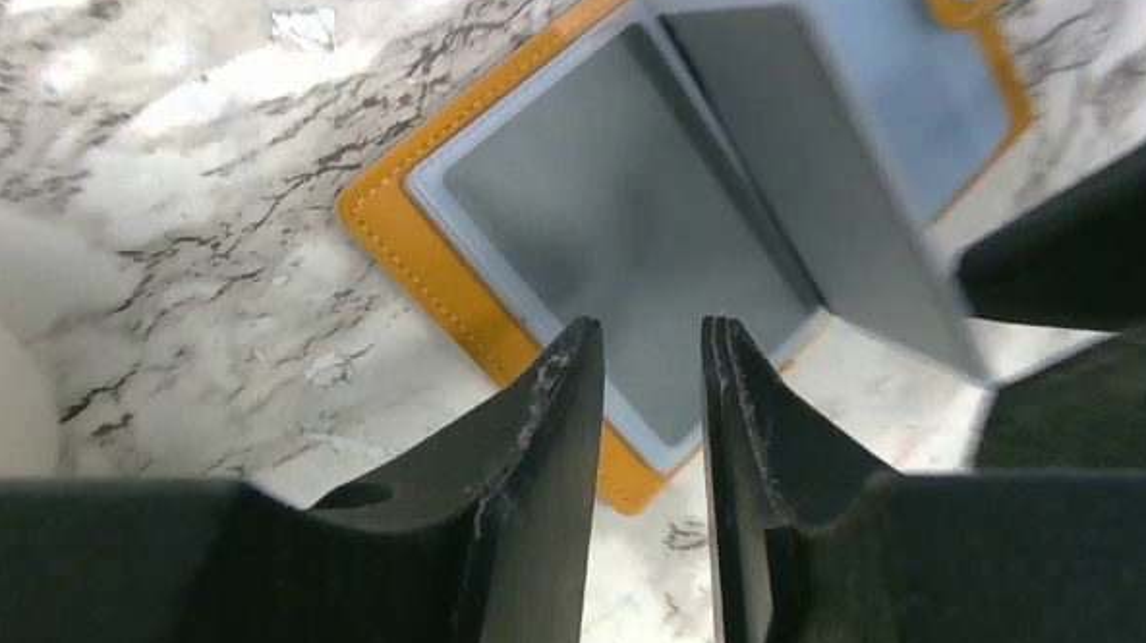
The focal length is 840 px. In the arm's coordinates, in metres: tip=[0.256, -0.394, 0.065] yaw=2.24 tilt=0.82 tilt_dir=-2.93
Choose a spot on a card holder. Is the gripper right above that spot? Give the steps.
Card holder: pixel (584, 186)
Going straight down, the gripper lands at: (587, 292)
Offset right in the picture ≈ -0.001 m
Offset up in the picture ≈ 0.023 m
Picture right, in the arm's axes = (cos(yaw), sin(yaw)) = (cos(2.24), sin(2.24)) = (-0.620, 0.784)
Picture up, in the arm's axes = (-sin(yaw), cos(yaw)) = (-0.784, -0.620)
Move = offset right × picture right + offset up × picture up = -0.001 × (-0.620, 0.784) + 0.023 × (-0.784, -0.620) = (-0.017, -0.015) m
Target = tip + move = (0.256, -0.394) + (-0.017, -0.015) = (0.239, -0.409) m
Length of the move = √((-0.017)² + (-0.015)²) = 0.023 m
Lined up (within 0.02 m)? 0.023 ≥ 0.02, so no
